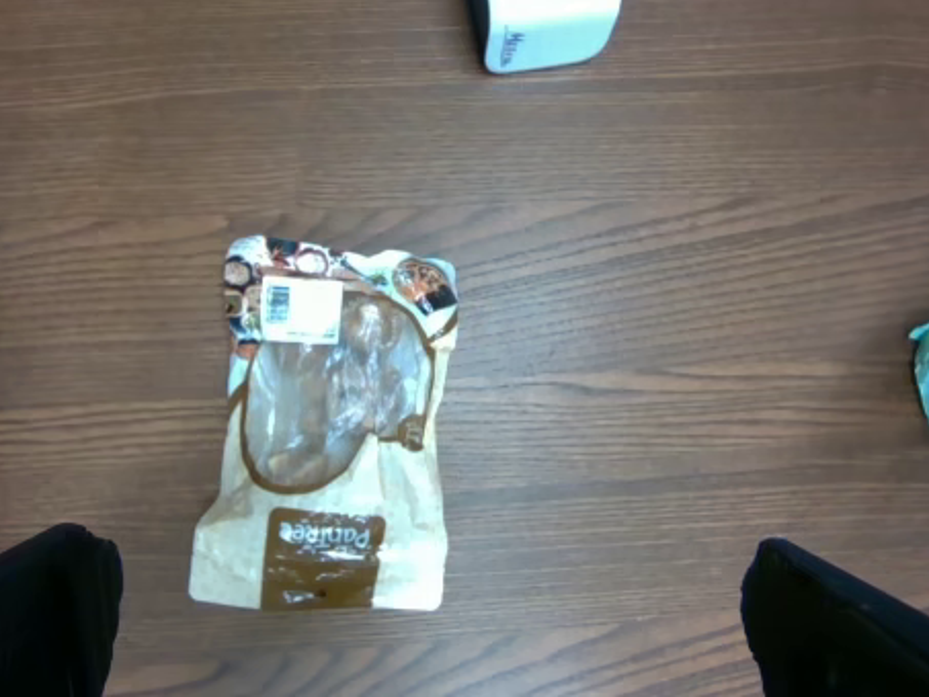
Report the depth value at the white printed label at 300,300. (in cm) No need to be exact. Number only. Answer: 41
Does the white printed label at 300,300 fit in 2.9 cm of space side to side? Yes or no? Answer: No
